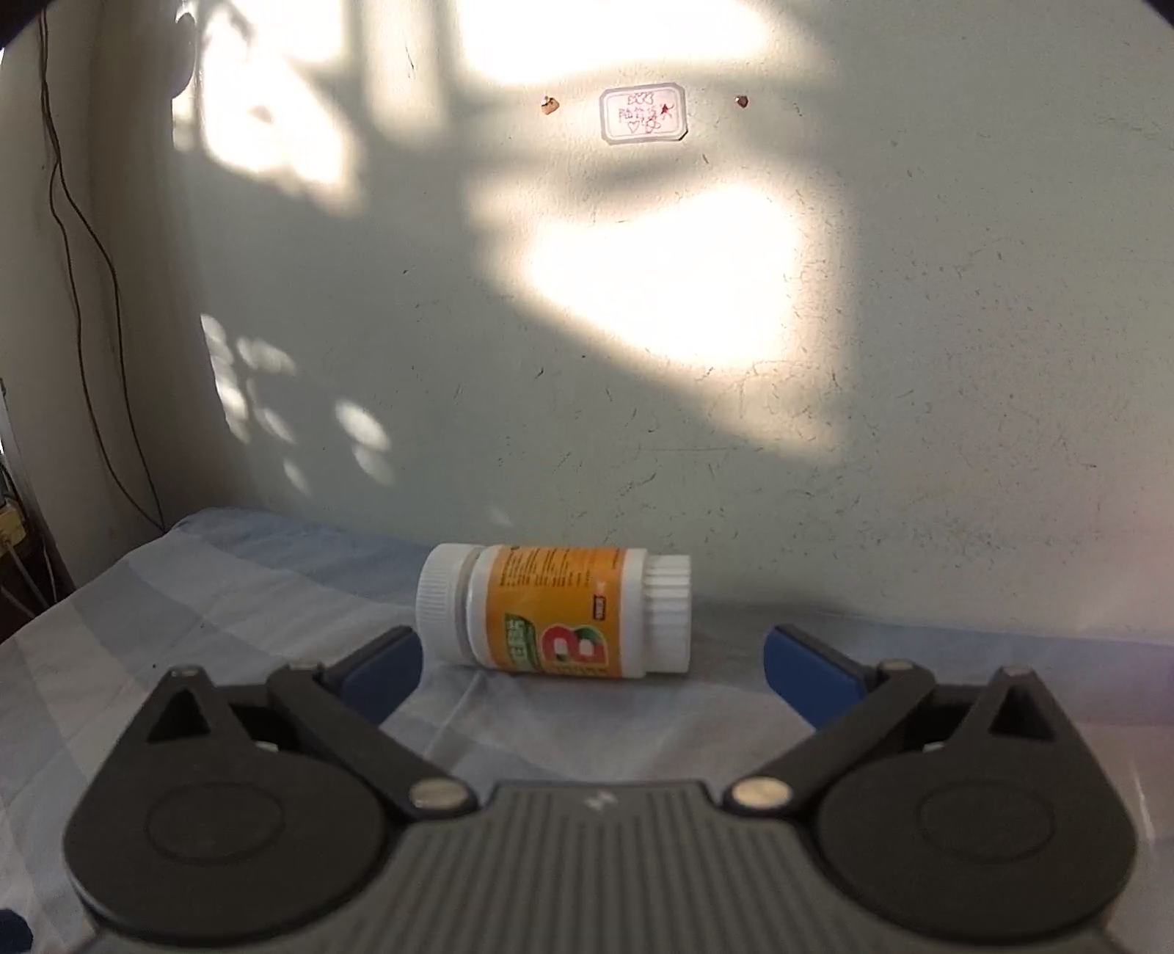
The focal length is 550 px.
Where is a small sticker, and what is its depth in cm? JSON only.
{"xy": [633, 114], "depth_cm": 17.6}
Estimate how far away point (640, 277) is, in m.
0.209
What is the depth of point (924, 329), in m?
0.176
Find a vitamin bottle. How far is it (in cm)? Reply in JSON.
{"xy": [564, 610], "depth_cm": 19.3}
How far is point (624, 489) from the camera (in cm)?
25.9
